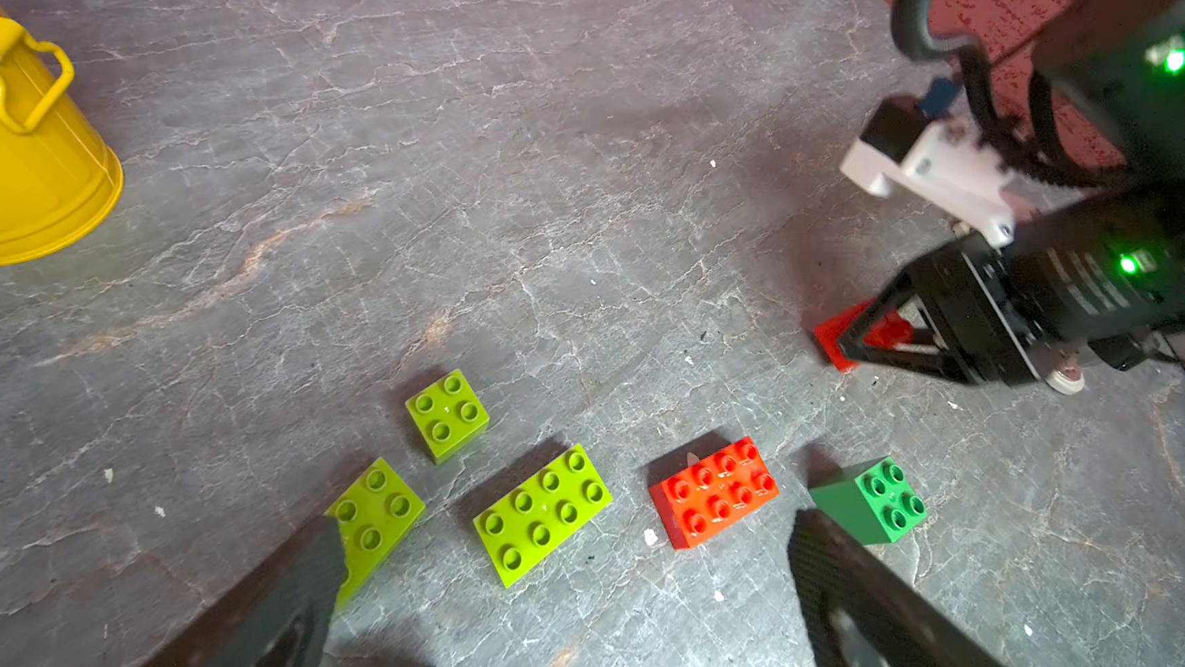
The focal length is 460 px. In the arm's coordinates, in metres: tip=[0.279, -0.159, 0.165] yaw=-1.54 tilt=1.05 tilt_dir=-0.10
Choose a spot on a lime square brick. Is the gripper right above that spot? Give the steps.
Lime square brick: at (446, 410)
Spot straight below the gripper: (499, 565)
Offset right in the picture ≈ -0.032 m
Offset up in the picture ≈ 0.063 m
Picture right, in the arm's axes = (cos(yaw), sin(yaw)) = (cos(-1.54), sin(-1.54)) = (0.031, -1.000)
Picture up, in the arm's axes = (-sin(yaw), cos(yaw)) = (1.000, 0.031)
Move = offset right · picture right + offset up · picture up = -0.032 · (0.031, -1.000) + 0.063 · (1.000, 0.031) = (0.062, 0.034) m
New position = tip + move = (0.279, -0.159) + (0.062, 0.034) = (0.341, -0.125) m
Length of the move = √(0.062² + 0.034²) = 0.071 m
Lined up (within 0.02 m)? 0.071 ≥ 0.02, so no
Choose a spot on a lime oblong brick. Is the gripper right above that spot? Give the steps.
Lime oblong brick: at (524, 527)
Spot straight below the gripper: (499, 565)
Offset right in the picture ≈ 0.010 m
Offset up in the picture ≈ 0.015 m
Picture right, in the arm's axes = (cos(yaw), sin(yaw)) = (cos(-1.54), sin(-1.54)) = (0.031, -1.000)
Picture up, in the arm's axes = (-sin(yaw), cos(yaw)) = (1.000, 0.031)
Move = offset right · picture right + offset up · picture up = 0.010 · (0.031, -1.000) + 0.015 · (1.000, 0.031) = (0.015, -0.010) m
New position = tip + move = (0.279, -0.159) + (0.015, -0.010) = (0.294, -0.169) m
Length of the move = √(0.015² + (-0.010)²) = 0.018 m
Lined up (within 0.02 m)? 0.018 < 0.02, so yes
